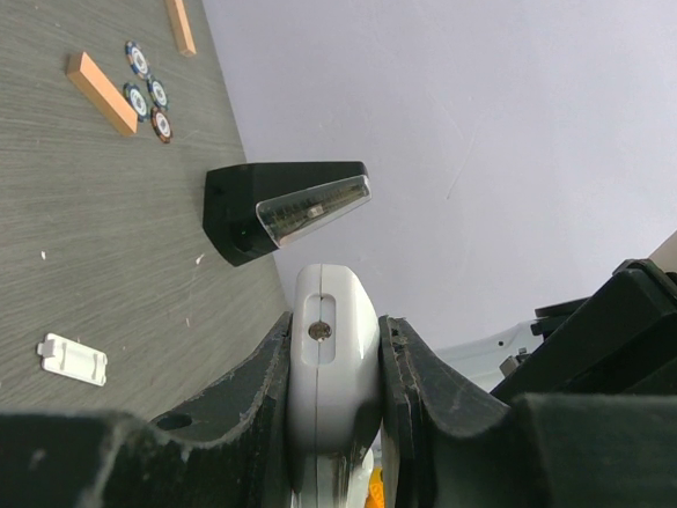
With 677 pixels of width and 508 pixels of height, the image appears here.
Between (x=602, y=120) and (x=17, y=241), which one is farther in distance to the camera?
(x=602, y=120)

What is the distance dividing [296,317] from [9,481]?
8.5 cm

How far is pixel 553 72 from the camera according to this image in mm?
787

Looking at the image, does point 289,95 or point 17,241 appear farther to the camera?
point 289,95

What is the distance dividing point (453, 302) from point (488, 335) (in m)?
0.08

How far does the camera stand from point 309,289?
0.12 meters

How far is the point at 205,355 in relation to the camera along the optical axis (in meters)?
0.53

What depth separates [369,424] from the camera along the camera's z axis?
10.6cm

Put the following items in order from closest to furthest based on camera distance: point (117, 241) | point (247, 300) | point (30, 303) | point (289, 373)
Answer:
point (289, 373), point (30, 303), point (117, 241), point (247, 300)

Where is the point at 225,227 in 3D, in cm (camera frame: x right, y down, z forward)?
(-13.6, -3.2, 60.8)

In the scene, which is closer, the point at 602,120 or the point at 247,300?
the point at 247,300

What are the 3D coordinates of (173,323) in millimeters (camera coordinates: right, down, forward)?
(-156, 66, 476)

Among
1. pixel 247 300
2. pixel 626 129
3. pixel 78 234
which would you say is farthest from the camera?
pixel 626 129

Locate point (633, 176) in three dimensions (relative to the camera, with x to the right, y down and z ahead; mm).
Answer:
(481, -126, 795)

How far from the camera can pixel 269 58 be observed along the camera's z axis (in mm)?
839

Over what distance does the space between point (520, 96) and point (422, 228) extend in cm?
26.4

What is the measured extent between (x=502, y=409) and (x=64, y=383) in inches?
12.86

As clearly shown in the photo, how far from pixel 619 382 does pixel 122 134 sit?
0.45 meters

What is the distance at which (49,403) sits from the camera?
310mm

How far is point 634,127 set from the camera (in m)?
0.78

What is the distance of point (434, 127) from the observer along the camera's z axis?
822mm

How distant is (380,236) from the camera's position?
0.86 meters

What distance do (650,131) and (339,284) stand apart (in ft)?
2.81
